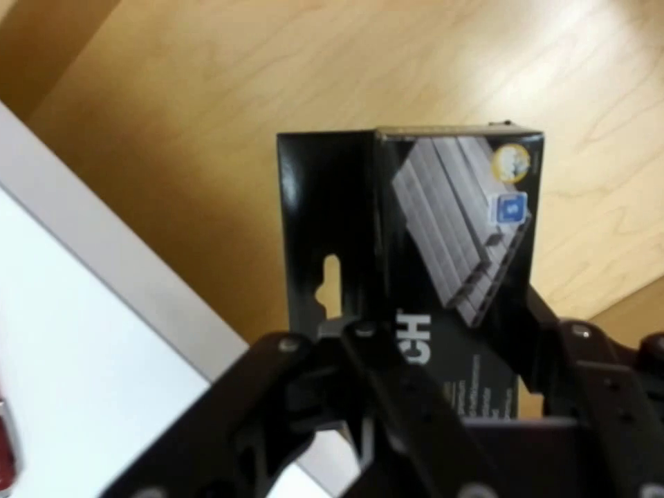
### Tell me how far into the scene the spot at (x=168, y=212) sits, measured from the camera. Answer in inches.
14.2 in

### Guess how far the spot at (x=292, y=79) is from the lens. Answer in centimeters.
31.3 cm

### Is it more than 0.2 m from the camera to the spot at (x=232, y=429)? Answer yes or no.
no

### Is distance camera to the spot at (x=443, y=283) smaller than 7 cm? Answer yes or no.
no

